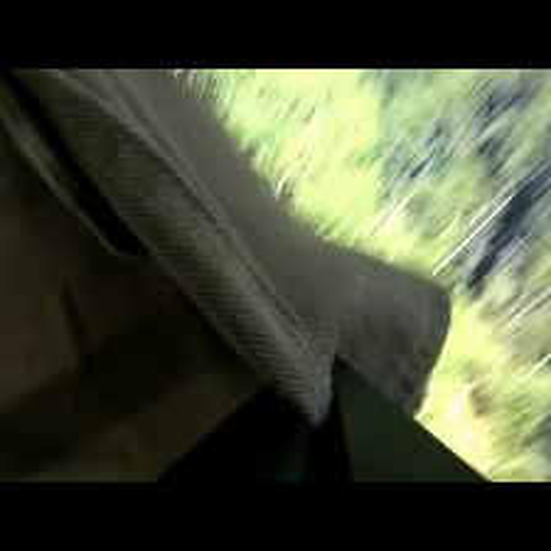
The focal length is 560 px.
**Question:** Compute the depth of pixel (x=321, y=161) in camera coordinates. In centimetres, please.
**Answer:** 30.9 centimetres from the camera.

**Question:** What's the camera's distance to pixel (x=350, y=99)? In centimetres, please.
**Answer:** Estimated at 30.6 centimetres.

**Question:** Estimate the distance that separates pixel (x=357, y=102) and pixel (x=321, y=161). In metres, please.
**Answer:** I get 0.037 metres.

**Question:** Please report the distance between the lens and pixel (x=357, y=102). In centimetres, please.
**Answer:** Roughly 30.5 centimetres from the viewpoint.

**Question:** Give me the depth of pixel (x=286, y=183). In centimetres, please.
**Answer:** 31.2 centimetres or so.

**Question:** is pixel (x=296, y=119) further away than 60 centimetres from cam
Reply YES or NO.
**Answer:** NO

